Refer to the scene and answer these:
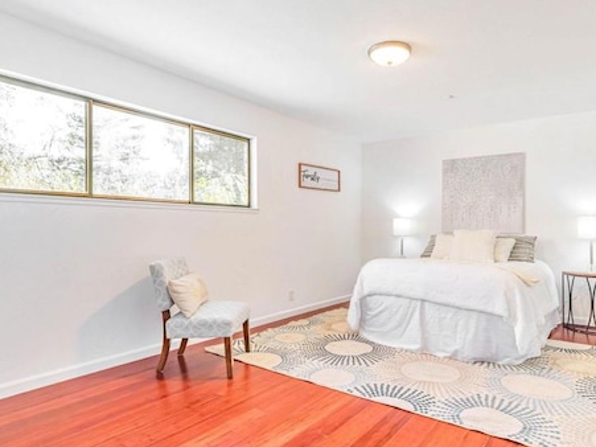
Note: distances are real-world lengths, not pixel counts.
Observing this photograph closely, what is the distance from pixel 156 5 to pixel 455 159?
4019mm

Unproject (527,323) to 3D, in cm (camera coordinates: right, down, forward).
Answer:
(174, 75, 284)

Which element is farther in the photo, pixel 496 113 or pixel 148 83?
pixel 496 113

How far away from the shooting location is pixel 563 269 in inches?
170

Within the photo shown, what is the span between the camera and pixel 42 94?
290cm

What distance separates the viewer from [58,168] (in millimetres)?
2963

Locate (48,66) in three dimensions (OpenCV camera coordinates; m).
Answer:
(-1.70, -1.07, 2.83)

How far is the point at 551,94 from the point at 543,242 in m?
1.73

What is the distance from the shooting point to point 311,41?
2804 millimetres

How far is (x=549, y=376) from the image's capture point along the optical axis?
8.76 feet

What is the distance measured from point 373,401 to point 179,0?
267cm

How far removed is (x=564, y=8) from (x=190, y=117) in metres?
2.97

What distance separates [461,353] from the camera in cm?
307

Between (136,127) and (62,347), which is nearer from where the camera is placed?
(62,347)

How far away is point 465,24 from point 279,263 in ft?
10.1

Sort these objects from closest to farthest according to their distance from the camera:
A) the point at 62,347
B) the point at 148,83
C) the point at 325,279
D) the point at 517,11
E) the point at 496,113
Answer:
the point at 517,11, the point at 62,347, the point at 148,83, the point at 496,113, the point at 325,279

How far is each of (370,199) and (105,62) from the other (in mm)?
3955

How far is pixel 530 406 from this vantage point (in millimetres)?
2232

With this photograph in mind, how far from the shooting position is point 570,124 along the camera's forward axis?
14.1 ft

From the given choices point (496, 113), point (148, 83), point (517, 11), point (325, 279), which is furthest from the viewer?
point (325, 279)

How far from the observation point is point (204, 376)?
9.53ft

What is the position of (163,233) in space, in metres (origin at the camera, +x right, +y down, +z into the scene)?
(-1.16, 0.09, 3.50)

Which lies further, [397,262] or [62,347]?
[397,262]
